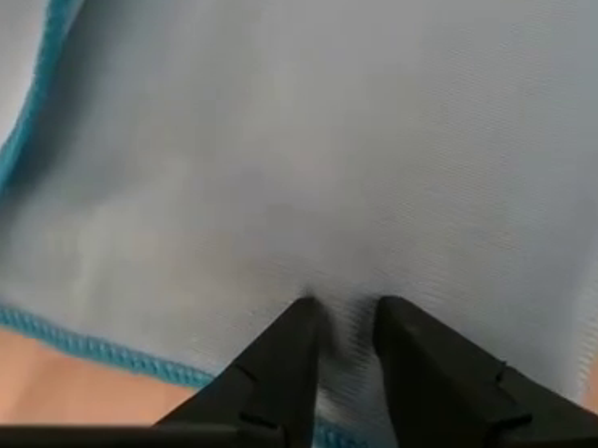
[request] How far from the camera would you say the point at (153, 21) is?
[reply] ~109 millimetres
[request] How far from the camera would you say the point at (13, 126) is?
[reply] ~108 millimetres
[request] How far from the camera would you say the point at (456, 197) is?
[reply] ~102 millimetres
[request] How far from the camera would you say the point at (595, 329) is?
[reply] ~95 millimetres
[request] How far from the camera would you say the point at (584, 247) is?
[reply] ~97 millimetres
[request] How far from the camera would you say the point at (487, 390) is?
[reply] ~67 millimetres
